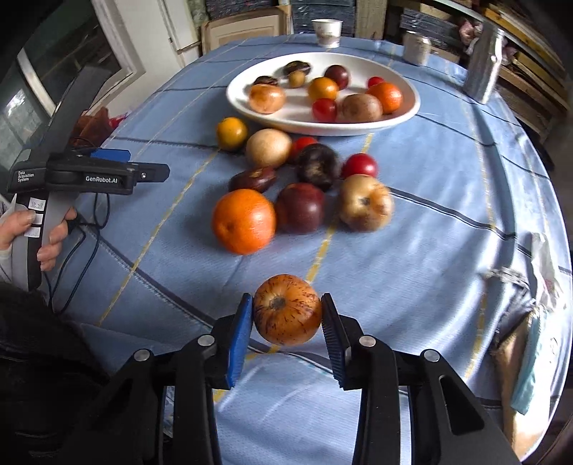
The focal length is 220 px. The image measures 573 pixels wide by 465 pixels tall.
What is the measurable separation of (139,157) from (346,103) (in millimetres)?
295

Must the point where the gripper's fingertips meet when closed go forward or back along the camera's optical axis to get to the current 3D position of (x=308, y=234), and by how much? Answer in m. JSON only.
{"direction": "forward", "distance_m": 0.045}

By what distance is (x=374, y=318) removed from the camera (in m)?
0.140

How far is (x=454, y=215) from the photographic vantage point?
164mm

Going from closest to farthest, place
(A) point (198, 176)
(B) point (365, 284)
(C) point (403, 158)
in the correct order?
(B) point (365, 284) < (C) point (403, 158) < (A) point (198, 176)

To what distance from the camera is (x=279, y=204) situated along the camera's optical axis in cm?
15.3

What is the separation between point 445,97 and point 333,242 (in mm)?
384

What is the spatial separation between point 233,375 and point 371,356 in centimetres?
5.0

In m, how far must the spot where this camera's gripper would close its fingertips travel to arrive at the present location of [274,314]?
0.024

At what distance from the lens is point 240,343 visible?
0.086 meters

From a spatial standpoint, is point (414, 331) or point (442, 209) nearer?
point (414, 331)

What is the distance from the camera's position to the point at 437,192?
17.7 centimetres

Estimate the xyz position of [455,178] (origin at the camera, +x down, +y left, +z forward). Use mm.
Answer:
(-72, -183, 182)

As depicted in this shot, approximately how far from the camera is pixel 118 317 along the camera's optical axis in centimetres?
15.9

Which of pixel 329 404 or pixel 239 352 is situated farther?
pixel 329 404

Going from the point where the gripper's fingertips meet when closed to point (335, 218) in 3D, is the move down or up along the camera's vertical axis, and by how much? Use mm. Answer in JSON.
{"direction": "up", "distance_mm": 57}

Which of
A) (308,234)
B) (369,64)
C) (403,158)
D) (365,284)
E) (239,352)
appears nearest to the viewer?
(239,352)

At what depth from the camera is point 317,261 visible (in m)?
0.164

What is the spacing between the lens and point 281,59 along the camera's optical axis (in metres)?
0.278

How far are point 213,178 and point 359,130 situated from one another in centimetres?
15.3

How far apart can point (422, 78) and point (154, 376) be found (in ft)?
1.823

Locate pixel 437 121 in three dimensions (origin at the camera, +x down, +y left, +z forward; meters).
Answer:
(-0.175, -0.214, 0.225)

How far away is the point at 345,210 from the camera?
15.5cm

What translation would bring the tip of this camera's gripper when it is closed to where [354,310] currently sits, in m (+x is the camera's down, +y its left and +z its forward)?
(0.010, -0.045, 0.016)

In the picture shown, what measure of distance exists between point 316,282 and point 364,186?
0.256 feet

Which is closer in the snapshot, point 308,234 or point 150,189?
point 308,234

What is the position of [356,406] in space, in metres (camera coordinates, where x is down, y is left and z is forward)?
(0.108, -0.045, 0.112)
